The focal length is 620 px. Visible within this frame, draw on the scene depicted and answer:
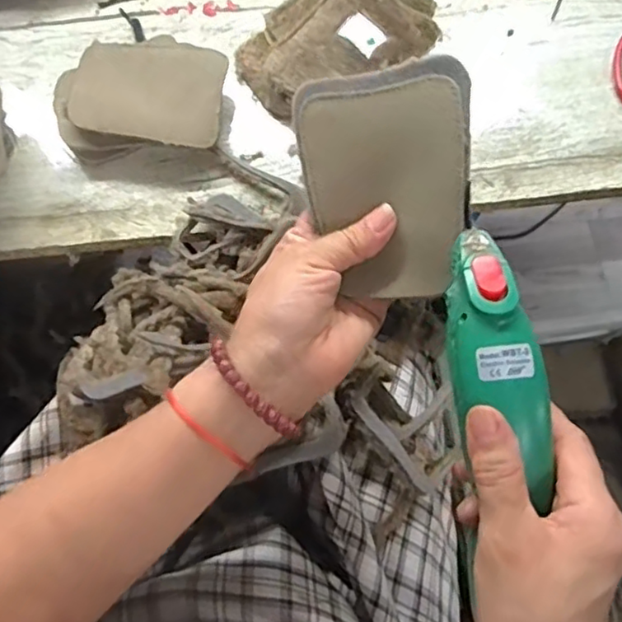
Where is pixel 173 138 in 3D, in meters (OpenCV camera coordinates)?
(-0.104, -0.130, 0.458)

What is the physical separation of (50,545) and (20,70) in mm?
403

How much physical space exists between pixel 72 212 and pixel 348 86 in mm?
257

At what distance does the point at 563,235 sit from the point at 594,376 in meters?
0.32

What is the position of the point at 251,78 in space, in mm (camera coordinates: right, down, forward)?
(-49, -193, 500)

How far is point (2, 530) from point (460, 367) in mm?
235

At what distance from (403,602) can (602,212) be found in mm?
879

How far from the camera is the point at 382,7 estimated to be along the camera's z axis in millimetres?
490

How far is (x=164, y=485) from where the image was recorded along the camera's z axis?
1.029 feet

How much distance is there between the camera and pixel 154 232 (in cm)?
46.7

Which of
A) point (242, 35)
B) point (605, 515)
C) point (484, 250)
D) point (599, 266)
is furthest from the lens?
point (599, 266)

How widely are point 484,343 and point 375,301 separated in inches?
3.47

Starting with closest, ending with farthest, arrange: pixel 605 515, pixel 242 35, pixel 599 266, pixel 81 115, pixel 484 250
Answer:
pixel 605 515 < pixel 484 250 < pixel 81 115 < pixel 242 35 < pixel 599 266

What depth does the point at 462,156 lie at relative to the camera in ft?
1.03

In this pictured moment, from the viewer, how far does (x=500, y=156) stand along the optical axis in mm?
488

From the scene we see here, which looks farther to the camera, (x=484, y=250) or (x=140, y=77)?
(x=140, y=77)

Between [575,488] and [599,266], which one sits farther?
[599,266]

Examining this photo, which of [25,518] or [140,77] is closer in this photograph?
[25,518]

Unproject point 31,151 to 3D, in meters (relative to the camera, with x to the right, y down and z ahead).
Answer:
(-0.225, -0.129, 0.487)

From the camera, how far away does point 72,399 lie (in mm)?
431

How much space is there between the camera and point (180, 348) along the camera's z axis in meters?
0.39

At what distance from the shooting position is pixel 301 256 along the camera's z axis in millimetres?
326

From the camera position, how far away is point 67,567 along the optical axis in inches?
12.01
